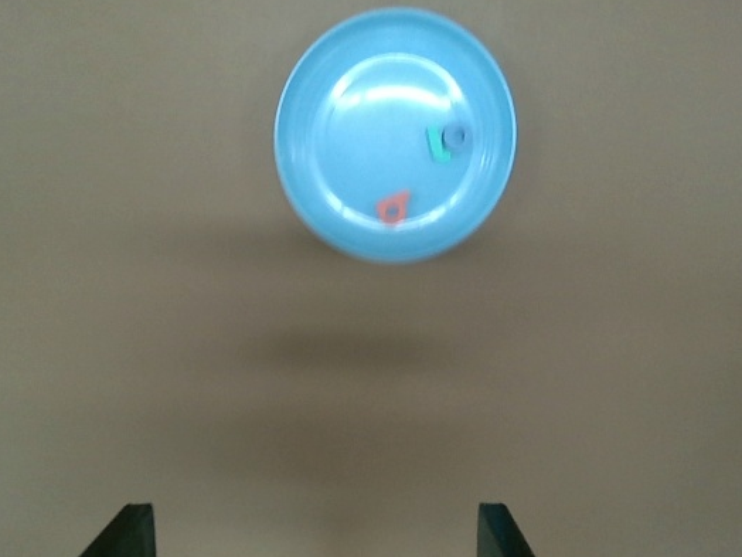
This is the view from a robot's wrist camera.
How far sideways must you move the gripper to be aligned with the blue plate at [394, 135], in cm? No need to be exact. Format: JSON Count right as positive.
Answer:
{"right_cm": 4}
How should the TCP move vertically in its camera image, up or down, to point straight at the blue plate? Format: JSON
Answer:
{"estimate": "up"}
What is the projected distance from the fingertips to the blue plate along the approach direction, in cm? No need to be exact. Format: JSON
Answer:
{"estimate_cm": 32}
